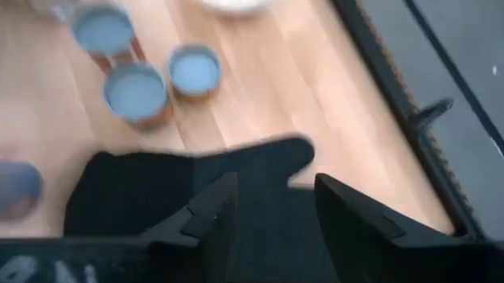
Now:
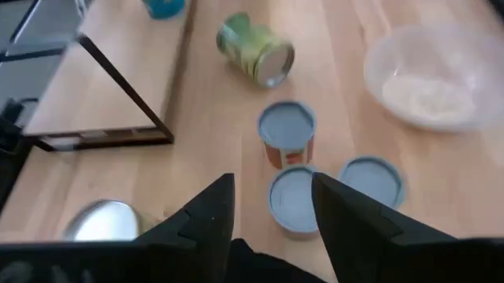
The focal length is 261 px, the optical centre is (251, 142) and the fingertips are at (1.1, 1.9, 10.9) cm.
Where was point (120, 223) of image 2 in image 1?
out of view
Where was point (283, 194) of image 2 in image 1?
[120, 94]
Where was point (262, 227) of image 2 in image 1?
[115, 131]
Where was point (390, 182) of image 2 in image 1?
[210, 66]
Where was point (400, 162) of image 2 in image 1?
[219, 47]
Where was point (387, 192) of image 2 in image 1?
[208, 75]
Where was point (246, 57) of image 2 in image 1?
out of view
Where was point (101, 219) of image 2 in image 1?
out of view
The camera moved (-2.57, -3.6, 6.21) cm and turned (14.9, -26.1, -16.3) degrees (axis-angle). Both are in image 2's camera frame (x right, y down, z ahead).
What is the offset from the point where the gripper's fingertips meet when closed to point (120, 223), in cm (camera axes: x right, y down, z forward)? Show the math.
Match in image 1: out of view, so can't triangulate
Estimated depth ≈ 21.3 cm
Right of the camera = (x - centre x) * depth / focal length = (120 - 251) * 21.3 / 261 = -10.7 cm
Down from the camera = (y - centre y) * depth / focal length = (223 - 142) * 21.3 / 261 = 6.6 cm
Offset = (right, down, depth) - fingertips = (-10.7, 6.6, 21.3) - (1.1, 1.9, 10.9) = (-11.8, 4.7, 10.4) cm
Between the fingers? no
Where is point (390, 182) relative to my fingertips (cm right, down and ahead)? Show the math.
Match in image 1: (210, 66)
Lens distortion: small
Corrected for the turn = (210, 66) rotated by (-14.9, 26.1, 16.3) degrees = (344, 143)
Disparity in x = 344 - 390 = -46 px
Pixels from centre = 344 - 251 = 93 px
Depth = (focal length * move right - pixels from centre * move ahead) / disparity = (261 * (-2.57) - 93 * 6.21) / (-46) = (-670.77 - 577.53) / (-46) = -1248.3 / (-46) = 27.1 cm
Right of the camera = (x - centre x) * depth / focal length = (390 - 251) * 27.1 / 261 = 14.4 cm
Down from the camera = (y - centre y) * depth / focal length = (182 - 142) * 27.1 / 261 = 4.2 cm
Offset = (right, down, depth) - fingertips = (14.4, 4.2, 27.1) - (1.1, 1.9, 10.9) = (13.3, 2.3, 16.2) cm
Between the fingers? no
